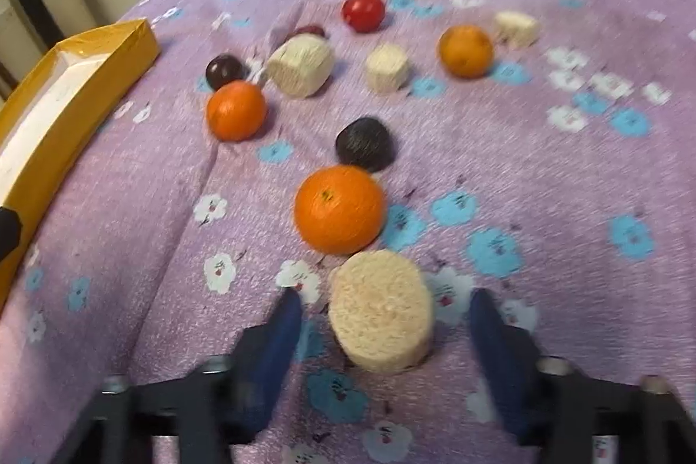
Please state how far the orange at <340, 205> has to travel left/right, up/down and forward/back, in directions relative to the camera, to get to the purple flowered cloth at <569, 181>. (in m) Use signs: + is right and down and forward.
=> (+0.099, -0.010, +0.022)
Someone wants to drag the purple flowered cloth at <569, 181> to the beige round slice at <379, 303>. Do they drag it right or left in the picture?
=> left
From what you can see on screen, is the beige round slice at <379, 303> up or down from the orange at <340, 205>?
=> down
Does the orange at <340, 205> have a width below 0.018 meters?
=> No.
